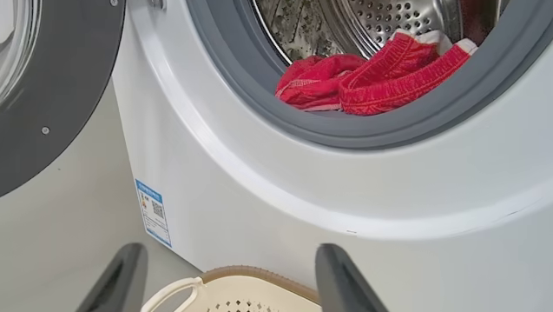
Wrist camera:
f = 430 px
- larger camera distance the surface at column 408, row 215 or the surface at column 230, row 41: The surface at column 230, row 41
- more remote of the surface at column 399, row 113 and the surface at column 339, row 222: The surface at column 339, row 222
- the surface at column 28, row 119 camera distance: 40.0 cm
- camera depth of the surface at column 373, row 43: 68.0 cm
- dist the surface at column 230, row 41 to the surface at column 408, row 215: 23.7 cm
- real distance the surface at column 373, row 43 to the surface at column 339, row 222: 36.6 cm
- the surface at column 548, row 229 observed depth: 29.2 cm
- Euclidean the surface at column 28, row 119–the surface at column 548, row 229: 44.6 cm
